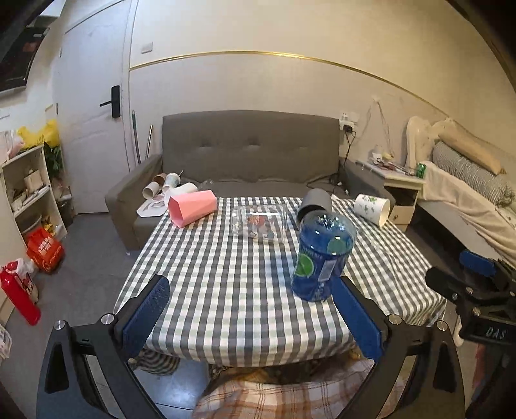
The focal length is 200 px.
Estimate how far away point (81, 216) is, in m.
1.413
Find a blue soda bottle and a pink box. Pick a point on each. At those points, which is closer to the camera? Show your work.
Blue soda bottle: at (326, 234), depth ≈ 20.5 cm
Pink box: at (187, 208), depth ≈ 38.2 cm
Comparison: 20.5 < 38.2
Closer: blue soda bottle
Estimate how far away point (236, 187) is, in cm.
112.7
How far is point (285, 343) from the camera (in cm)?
19.6
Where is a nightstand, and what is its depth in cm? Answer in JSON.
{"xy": [402, 182], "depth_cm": 103.6}
